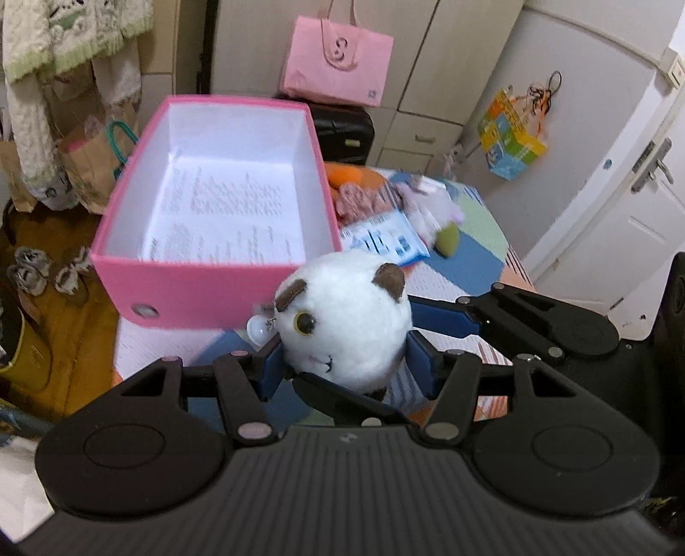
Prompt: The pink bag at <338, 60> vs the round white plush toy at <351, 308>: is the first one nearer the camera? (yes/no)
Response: No

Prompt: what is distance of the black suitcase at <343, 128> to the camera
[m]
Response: 0.932 meters

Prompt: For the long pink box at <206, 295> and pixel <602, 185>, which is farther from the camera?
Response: Pixel <602, 185>

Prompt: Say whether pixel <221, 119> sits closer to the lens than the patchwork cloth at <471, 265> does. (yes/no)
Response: Yes

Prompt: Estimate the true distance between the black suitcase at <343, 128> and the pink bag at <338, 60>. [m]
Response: 0.227 meters

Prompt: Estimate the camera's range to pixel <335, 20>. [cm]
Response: 81.1 centimeters

